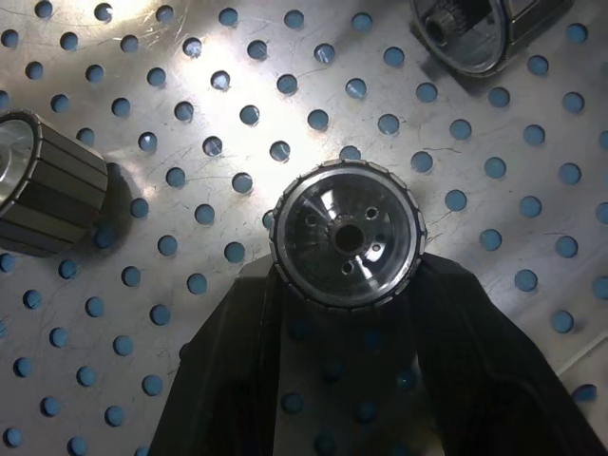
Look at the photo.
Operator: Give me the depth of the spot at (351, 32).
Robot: approx. 11.0 cm
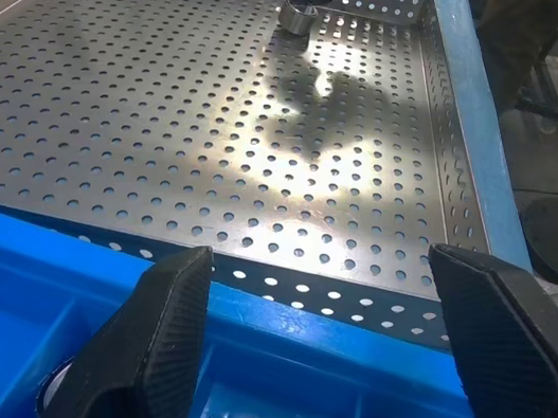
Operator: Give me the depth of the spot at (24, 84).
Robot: approx. 31.6 cm
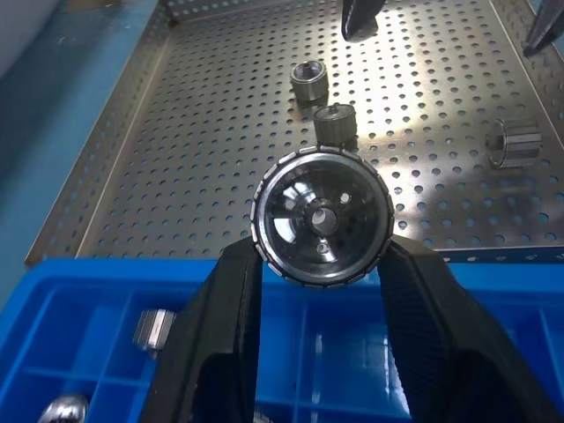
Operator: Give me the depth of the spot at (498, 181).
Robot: approx. 24.3 cm
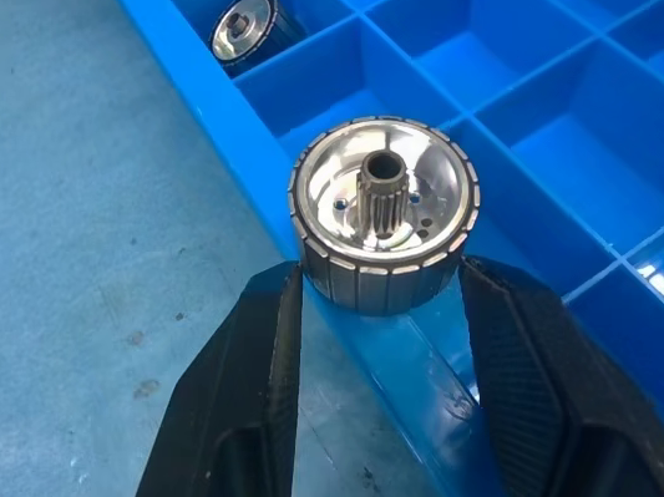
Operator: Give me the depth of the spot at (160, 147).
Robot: approx. 19.4 cm
